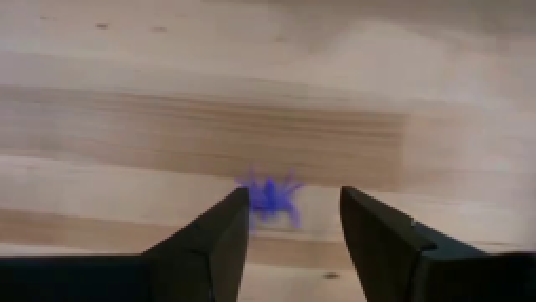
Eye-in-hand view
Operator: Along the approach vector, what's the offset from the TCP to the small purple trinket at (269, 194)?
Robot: around 1.5 cm
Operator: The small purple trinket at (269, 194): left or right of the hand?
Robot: left
